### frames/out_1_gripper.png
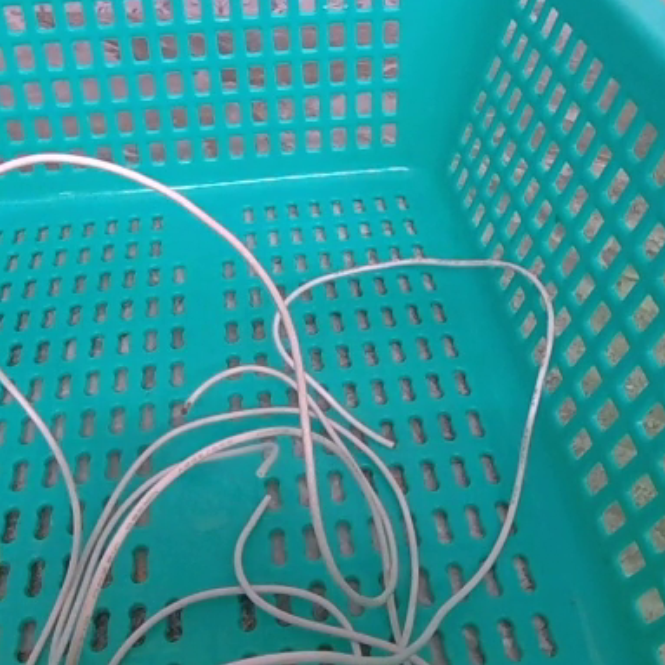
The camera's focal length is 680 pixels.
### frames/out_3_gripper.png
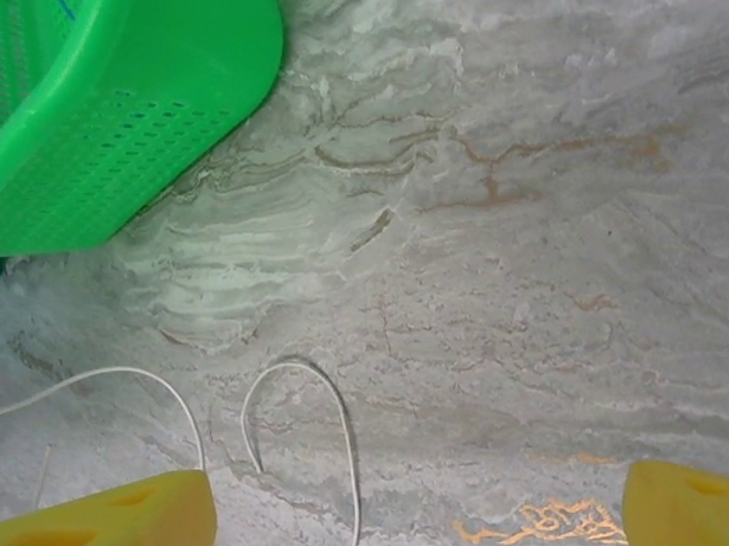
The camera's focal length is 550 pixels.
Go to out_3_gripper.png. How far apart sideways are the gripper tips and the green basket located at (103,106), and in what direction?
Left by 10.9 cm
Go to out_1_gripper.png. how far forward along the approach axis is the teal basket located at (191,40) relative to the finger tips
20.2 cm
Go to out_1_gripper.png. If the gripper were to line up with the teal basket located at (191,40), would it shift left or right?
Left
